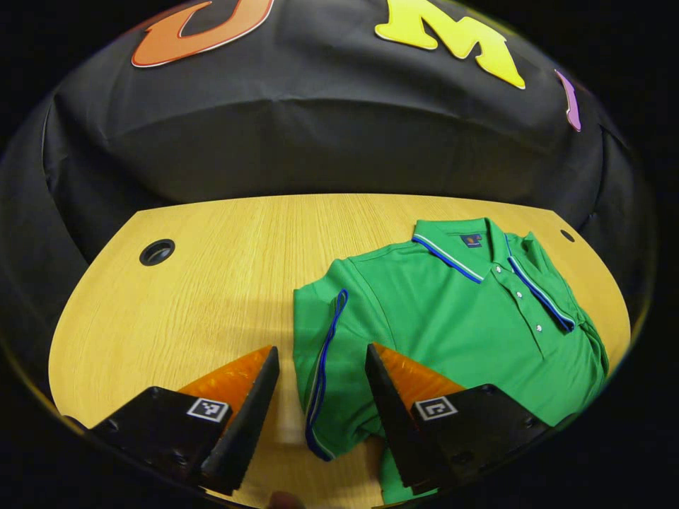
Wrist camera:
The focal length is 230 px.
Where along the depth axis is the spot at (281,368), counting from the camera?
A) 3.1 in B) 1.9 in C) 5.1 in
C)
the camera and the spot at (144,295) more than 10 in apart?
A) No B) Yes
A)
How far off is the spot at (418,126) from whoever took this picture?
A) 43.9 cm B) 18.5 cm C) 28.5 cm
C)
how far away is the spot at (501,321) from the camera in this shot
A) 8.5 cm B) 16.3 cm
B)
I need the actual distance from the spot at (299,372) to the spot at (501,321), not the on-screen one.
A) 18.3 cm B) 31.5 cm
A)
